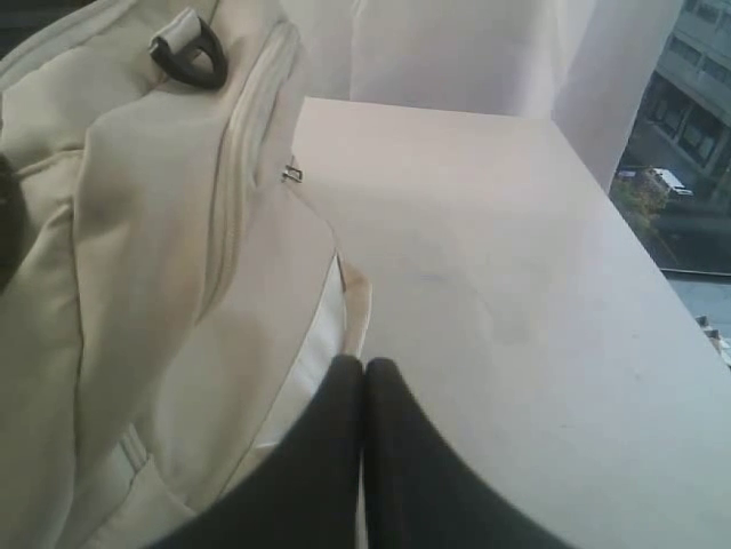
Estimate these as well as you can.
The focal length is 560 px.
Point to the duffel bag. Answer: (127, 253)
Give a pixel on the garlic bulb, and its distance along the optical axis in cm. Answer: I can't answer that: there isn't a garlic bulb in the photo.
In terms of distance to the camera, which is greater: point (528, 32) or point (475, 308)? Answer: The farther one is point (528, 32).
